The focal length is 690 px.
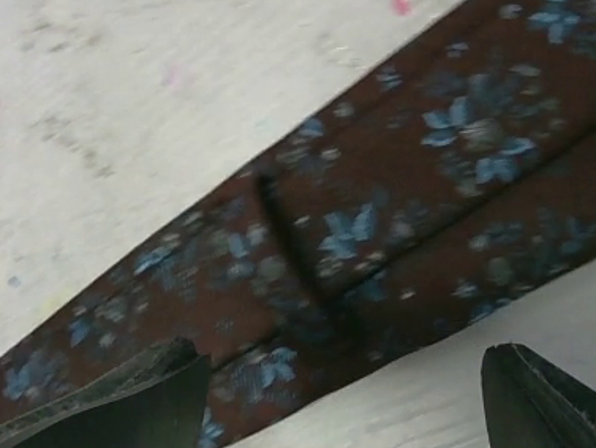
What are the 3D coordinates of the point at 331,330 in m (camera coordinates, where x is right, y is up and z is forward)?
(0.008, -0.026, 0.167)

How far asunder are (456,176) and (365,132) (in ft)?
0.08

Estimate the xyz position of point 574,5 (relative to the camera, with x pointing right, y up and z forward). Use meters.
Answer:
(0.060, 0.047, 0.147)

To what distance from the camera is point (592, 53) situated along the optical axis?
14.5 cm

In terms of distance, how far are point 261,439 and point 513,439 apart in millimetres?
95

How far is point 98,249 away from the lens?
21.4cm

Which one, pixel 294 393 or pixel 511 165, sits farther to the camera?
pixel 294 393

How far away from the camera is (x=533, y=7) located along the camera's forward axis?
151mm

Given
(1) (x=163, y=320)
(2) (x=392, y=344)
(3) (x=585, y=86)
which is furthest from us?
(1) (x=163, y=320)

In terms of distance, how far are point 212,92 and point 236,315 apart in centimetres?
6.2

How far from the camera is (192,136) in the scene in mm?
197

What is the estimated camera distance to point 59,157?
21.7 cm

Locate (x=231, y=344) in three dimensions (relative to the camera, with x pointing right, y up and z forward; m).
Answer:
(-0.017, -0.032, 0.182)

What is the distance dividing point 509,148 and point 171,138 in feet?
0.32

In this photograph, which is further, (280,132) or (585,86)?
(280,132)

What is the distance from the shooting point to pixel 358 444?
184mm

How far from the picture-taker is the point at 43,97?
21.8cm

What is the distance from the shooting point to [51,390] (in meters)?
0.21

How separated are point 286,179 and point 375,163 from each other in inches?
0.93

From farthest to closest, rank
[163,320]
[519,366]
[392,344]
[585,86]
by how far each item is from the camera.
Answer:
[163,320]
[392,344]
[585,86]
[519,366]

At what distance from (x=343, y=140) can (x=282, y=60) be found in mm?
32

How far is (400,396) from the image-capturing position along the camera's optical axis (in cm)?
17.8

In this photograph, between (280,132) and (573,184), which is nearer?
(573,184)
